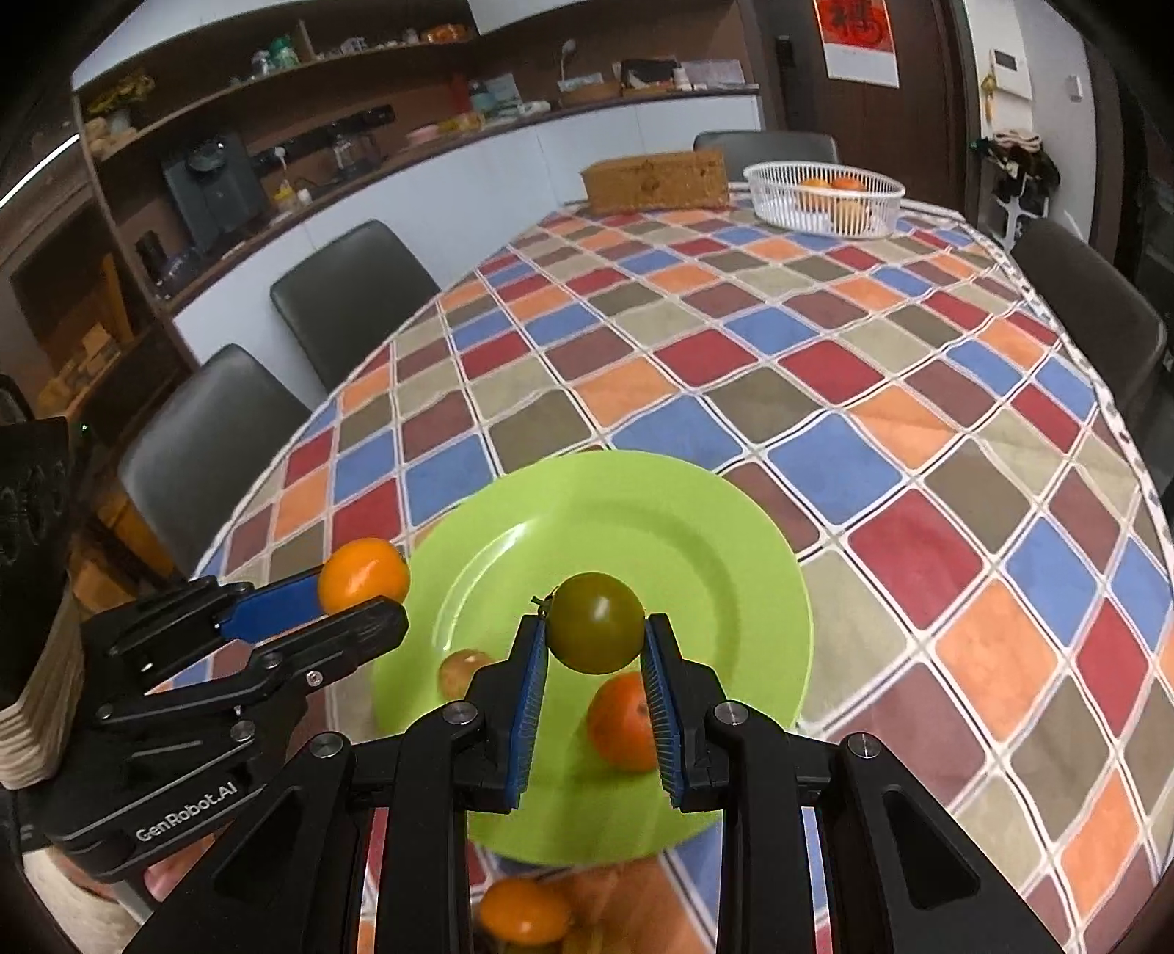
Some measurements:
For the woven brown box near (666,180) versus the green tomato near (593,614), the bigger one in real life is the woven brown box.
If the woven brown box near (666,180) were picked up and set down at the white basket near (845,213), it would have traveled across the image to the right.
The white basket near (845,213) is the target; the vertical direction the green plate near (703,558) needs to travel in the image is up.
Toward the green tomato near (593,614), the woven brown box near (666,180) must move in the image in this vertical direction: down.
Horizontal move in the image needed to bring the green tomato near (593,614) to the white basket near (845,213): right.
